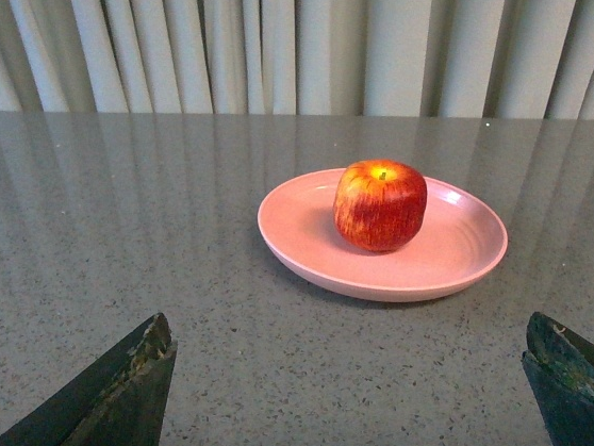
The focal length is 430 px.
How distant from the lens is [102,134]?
2.018 feet

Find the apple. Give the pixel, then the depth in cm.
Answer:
(380, 204), 29.8 cm

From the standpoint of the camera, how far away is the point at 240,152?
556mm

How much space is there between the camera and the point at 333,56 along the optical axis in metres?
0.69

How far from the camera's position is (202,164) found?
0.52m

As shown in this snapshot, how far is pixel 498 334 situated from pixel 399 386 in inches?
3.23

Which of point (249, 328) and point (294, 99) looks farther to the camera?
point (294, 99)

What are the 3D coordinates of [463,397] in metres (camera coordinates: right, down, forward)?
(0.089, 0.093, 0.222)

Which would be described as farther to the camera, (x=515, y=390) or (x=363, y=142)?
(x=363, y=142)

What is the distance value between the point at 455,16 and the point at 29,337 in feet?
2.29

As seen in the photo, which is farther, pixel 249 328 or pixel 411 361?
pixel 249 328

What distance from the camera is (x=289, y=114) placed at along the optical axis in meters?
0.72

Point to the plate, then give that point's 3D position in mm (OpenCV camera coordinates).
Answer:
(464, 255), at (130, 26, 328)

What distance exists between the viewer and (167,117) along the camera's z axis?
694 millimetres

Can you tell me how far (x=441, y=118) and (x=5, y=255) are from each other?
635mm

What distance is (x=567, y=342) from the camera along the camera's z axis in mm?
84

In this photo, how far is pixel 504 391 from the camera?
0.23 m

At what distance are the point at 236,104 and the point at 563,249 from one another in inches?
21.12

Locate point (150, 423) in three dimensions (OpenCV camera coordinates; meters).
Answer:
(-0.030, 0.041, 0.087)
